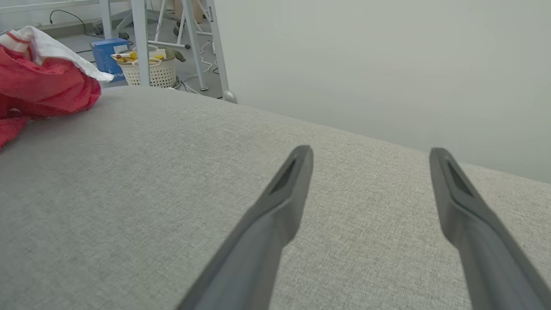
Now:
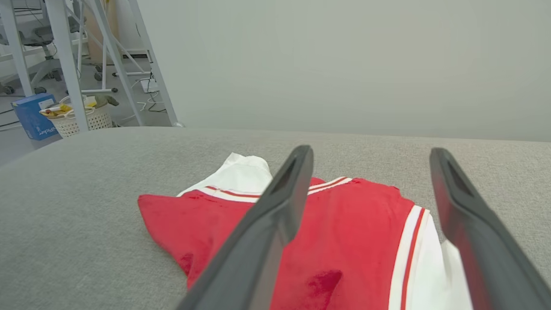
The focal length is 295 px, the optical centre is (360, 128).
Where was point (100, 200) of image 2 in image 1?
[80, 188]
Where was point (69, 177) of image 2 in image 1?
[68, 143]
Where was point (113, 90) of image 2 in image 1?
[186, 46]
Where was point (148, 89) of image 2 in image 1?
[216, 51]
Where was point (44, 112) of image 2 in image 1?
[115, 56]
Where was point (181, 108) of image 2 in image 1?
[234, 77]
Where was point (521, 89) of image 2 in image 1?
out of view
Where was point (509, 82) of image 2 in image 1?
out of view
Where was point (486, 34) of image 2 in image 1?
out of view
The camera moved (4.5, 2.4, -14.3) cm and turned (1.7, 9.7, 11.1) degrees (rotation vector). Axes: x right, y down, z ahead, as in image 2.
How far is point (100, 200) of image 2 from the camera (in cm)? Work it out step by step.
Match in image 1: (80, 188)
Lens distortion: too large to triangulate
Depth ≈ 34.9 cm
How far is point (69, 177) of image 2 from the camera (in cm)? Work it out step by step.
Match in image 1: (68, 143)
Lens distortion: too large to triangulate
Depth ≈ 39.9 cm
